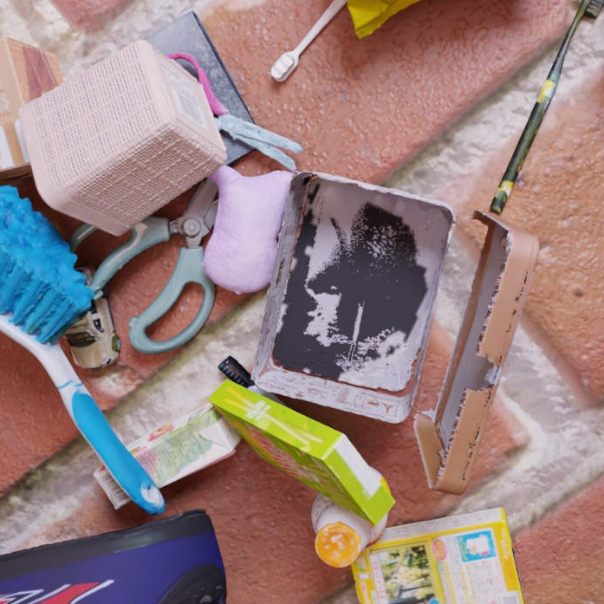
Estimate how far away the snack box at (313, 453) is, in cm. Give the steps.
Edge pixels: (212, 392), (394, 503)
True size ≈ 16.5 cm
Apparent size = √((394 - 212)² + (503 - 392)²) = 213 px
Focal length ≈ 800 px
Depth = focal length · true size / apparent size = 800 · 16.5 / 213 = 62.0 cm
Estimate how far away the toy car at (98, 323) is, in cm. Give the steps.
Edge pixels: (76, 268), (106, 367)
True size ≈ 8.8 cm
Apparent size = √((106 - 76)² + (367 - 268)²) = 103 px
Depth = focal length · true size / apparent size = 800 · 8.8 / 103 = 68.3 cm
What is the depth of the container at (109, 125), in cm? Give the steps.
Edge pixels: (36, 190), (204, 94)
True size ≈ 14.2 cm
Apparent size = √((204 - 36)² + (190 - 94)²) = 193 px
Depth = focal length · true size / apparent size = 800 · 14.2 / 193 = 58.9 cm
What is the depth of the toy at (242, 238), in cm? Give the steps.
Edge pixels: (250, 176), (239, 294)
True size ≈ 9.6 cm
Apparent size = √((250 - 239)² + (294 - 176)²) = 119 px
Depth = focal length · true size / apparent size = 800 · 9.6 / 119 = 64.5 cm
